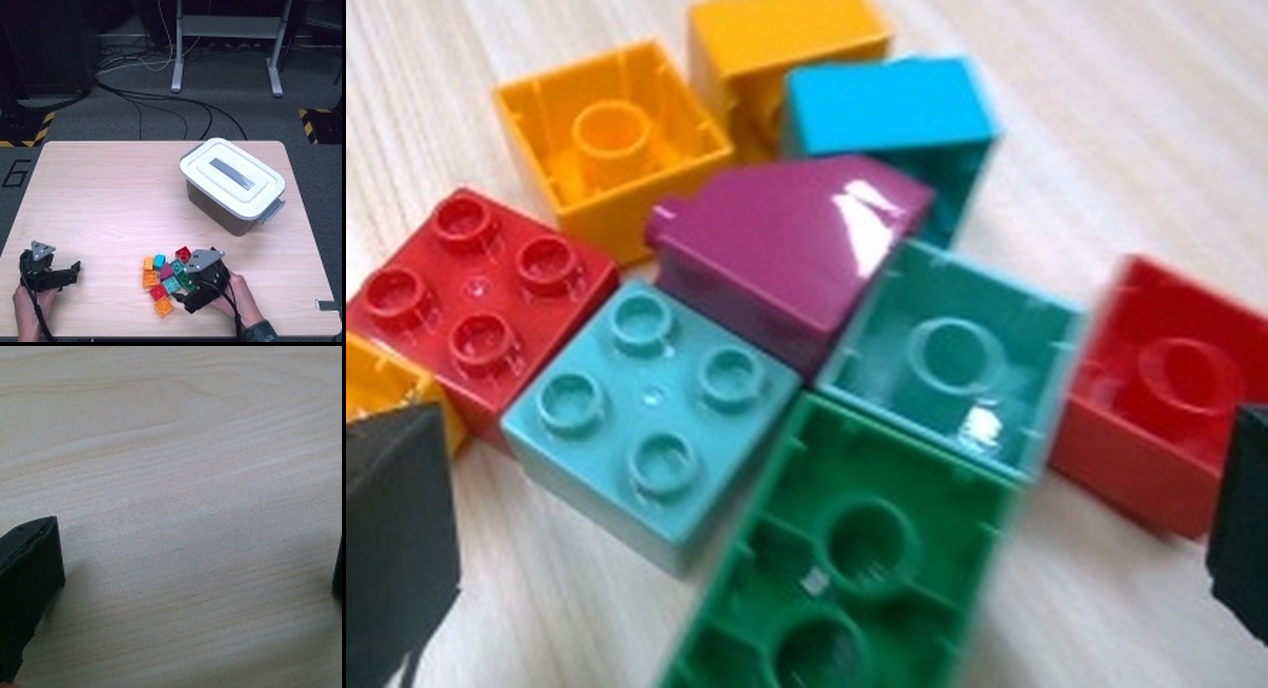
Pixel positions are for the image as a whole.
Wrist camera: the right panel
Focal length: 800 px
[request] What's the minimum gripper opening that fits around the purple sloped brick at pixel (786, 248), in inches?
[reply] approximately 1.2 in
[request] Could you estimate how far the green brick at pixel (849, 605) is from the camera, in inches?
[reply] approximately 4.1 in
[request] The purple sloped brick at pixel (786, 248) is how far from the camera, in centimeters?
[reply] approximately 11.6 cm
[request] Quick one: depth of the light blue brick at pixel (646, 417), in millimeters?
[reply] approximately 115 mm
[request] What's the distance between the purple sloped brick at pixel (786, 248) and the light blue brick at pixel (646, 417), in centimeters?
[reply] approximately 3.2 cm
